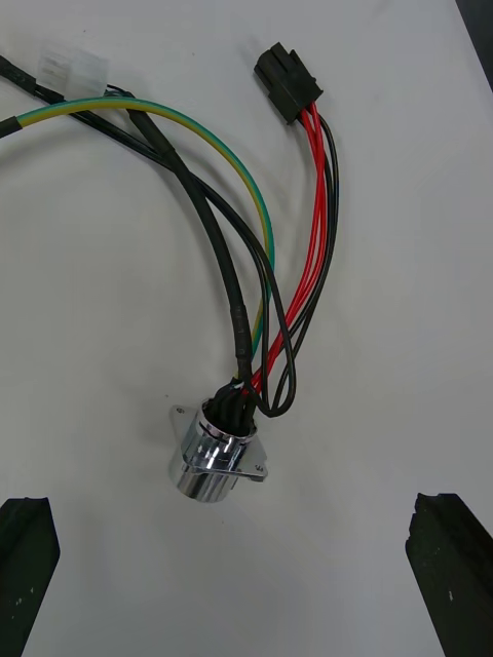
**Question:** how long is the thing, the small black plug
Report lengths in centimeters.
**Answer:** Approximately 2.5 centimetres.

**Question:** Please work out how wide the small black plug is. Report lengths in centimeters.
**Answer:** Approximately 1.7 centimetres.

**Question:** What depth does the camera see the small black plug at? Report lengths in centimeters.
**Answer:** Approximately 15.2 centimetres.

